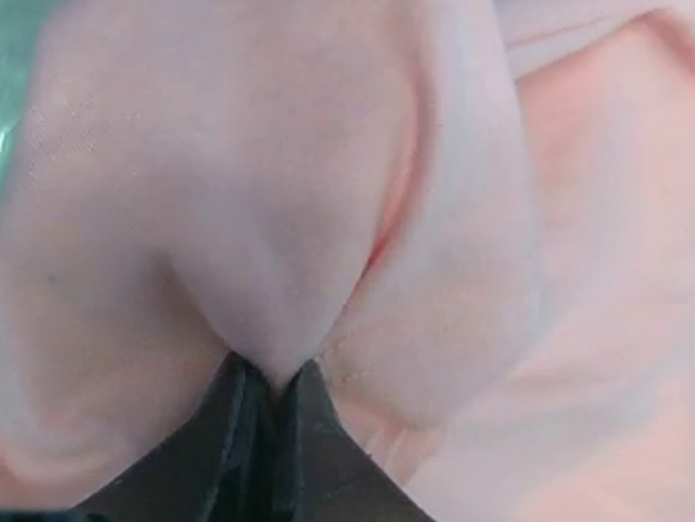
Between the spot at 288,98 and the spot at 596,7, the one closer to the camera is the spot at 288,98.
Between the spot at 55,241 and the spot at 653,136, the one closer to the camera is the spot at 55,241.
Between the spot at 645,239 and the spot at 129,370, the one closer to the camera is the spot at 129,370.
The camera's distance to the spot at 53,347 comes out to seven inches.
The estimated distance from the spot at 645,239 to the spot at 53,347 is twelve inches.
